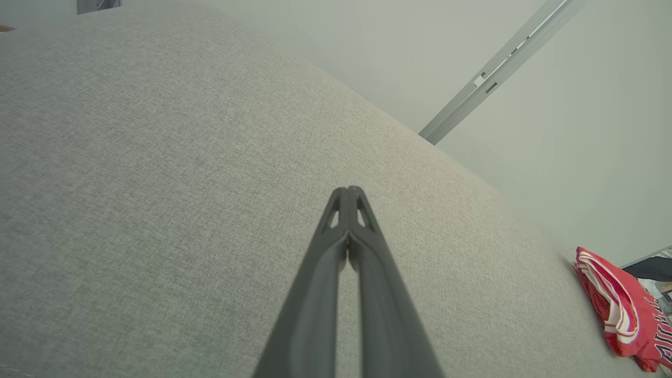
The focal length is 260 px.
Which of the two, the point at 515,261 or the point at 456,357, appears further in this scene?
the point at 515,261

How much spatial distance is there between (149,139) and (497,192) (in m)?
0.599

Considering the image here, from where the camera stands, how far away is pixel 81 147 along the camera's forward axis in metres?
0.168

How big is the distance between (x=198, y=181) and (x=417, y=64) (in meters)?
0.670

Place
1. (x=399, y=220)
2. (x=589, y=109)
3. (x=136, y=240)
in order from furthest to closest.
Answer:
(x=589, y=109) → (x=399, y=220) → (x=136, y=240)

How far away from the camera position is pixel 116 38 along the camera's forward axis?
0.818 ft

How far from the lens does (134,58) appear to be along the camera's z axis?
24.0 cm

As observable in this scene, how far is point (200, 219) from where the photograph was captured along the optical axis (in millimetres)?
180

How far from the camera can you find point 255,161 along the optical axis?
0.232m

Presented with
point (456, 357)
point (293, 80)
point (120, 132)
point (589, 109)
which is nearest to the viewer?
point (120, 132)

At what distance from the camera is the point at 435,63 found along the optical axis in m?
0.681

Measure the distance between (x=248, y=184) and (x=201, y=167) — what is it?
3.8 cm

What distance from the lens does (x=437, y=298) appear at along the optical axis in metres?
0.245

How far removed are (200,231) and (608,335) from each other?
598mm

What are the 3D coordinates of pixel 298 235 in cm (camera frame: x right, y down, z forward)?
(-3.1, 4.7, 21.1)

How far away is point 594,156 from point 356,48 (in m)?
0.795

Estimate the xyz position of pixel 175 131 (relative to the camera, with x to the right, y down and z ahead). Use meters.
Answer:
(-0.135, -0.040, 0.211)

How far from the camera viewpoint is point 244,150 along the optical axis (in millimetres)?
233

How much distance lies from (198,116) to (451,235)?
1.014ft

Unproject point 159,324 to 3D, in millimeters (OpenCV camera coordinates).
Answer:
(-102, 84, 142)

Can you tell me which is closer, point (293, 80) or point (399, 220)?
point (399, 220)

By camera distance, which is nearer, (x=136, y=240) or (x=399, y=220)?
(x=136, y=240)

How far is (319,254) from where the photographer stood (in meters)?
0.069
